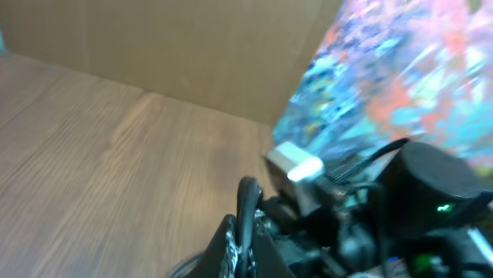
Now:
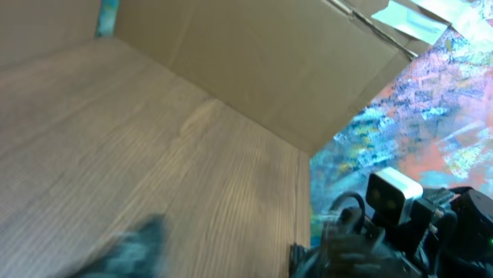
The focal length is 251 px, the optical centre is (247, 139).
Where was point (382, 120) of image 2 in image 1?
[335, 68]
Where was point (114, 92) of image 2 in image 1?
[17, 119]
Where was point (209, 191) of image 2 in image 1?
[155, 202]
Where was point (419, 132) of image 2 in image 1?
[376, 71]
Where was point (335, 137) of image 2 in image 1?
[292, 99]
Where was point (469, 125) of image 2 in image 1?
[425, 50]
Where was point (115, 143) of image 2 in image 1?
[25, 180]
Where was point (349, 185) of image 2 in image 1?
[321, 145]
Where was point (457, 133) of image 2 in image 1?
[416, 62]
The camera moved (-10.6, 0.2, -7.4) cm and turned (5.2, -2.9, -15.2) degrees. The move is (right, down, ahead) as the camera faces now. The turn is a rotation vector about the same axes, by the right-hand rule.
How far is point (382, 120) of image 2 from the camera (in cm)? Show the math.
Same point in image 1: (335, 68)
Lens distortion: small
With the camera's turn undone = (335, 68) rotated by (-5.2, 2.9, 15.2) degrees = (360, 118)
Disparity in x = 360 - 382 = -22 px
Pixels from centre = 360 - 247 = 113 px
Depth = (focal length · move right - pixels from centre · move ahead) / disparity = (251 · (-10.6) - 113 · (-7.4)) / (-22) = (-2660.6 - (-836.2)) / (-22) = -1824.4 / (-22) = 82.9 cm
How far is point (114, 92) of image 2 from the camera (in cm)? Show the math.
Same point in image 1: (17, 119)
Lens distortion: small
With the camera's turn undone = (17, 119) rotated by (-5.2, 2.9, 15.2) degrees = (51, 87)
Disparity in x = 51 - 114 = -63 px
Pixels from centre = 51 - 247 = -196 px
Depth = (focal length · move right - pixels from centre · move ahead) / disparity = (251 · (-10.6) - (-196) · (-7.4)) / (-63) = (-2660.6 - 1450.4) / (-63) = -4111 / (-63) = 65.3 cm
